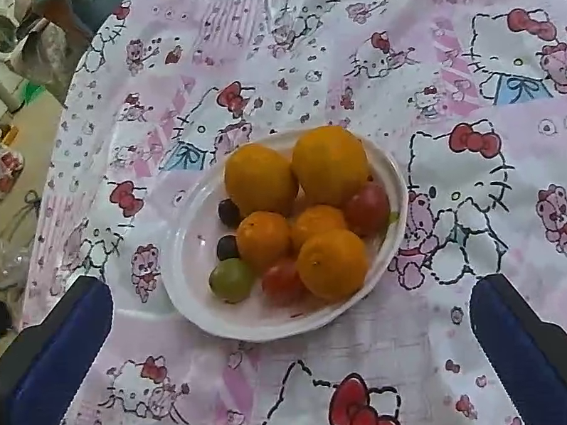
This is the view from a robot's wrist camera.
Q: After a horizontal flip (left swapped with right), which half of the image would the part of the white plate at <191, 248> be in, right or left?
A: right
Q: If this photo were flipped upside down, would the orange at <329, 158> appear above the tangerine at <262, 235>?
A: no
Q: If the image were displayed upside down on a monitor, which of the orange at <329, 158> or the tangerine at <262, 235> would a viewer see further down the screen?
A: the orange
